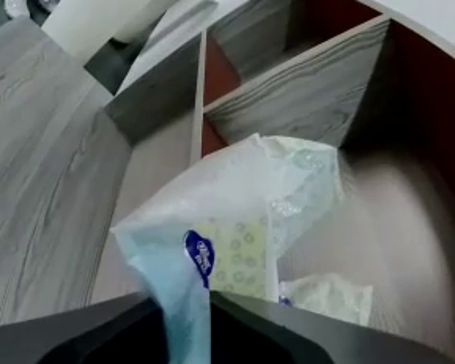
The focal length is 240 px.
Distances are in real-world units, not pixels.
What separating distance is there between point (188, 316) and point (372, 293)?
7.06 inches

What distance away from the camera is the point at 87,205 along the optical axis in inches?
17.53

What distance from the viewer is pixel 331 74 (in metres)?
0.212

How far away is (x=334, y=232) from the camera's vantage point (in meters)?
0.242

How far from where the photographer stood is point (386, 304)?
0.592 ft

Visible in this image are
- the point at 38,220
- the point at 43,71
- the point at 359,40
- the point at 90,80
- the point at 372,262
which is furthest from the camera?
the point at 90,80

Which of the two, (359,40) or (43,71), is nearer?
(359,40)

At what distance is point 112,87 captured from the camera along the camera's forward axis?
3.995ft

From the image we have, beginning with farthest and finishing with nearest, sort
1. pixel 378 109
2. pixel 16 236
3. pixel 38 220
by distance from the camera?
pixel 38 220 → pixel 16 236 → pixel 378 109

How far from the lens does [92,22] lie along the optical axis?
779 mm

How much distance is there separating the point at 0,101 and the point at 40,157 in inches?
5.22

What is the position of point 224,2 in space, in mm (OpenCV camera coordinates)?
(10, -932, 1057)

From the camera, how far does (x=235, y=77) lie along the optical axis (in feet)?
1.520

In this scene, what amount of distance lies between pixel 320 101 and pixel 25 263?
47.7cm

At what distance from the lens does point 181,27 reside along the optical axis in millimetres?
1182

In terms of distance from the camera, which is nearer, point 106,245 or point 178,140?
point 106,245

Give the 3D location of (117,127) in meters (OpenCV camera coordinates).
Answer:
(-0.304, -0.154, 0.604)

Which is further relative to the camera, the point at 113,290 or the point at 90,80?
the point at 90,80

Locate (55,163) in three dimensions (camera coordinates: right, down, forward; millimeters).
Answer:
(-342, -36, 401)

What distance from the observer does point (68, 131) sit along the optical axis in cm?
44.7

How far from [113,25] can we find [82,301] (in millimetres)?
1031

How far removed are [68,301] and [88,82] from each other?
0.536 metres

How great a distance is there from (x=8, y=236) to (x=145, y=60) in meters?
1.209
